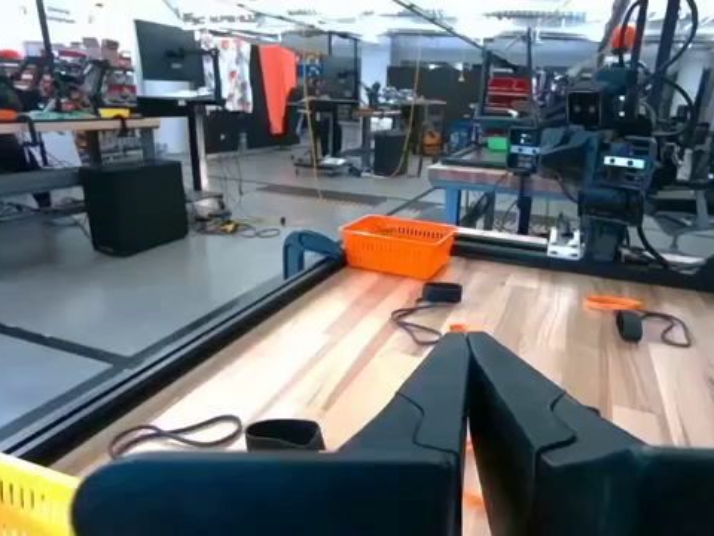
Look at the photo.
Question: Distance from the jaw tips to the yellow basket @ (8, 493) along the approach axis?
Answer: 8.9 centimeters.

Question: What's the planar correction from the current tool axis to the yellow basket @ (8, 493)?
Answer: Left 21.9 centimeters, down 13.0 centimeters.

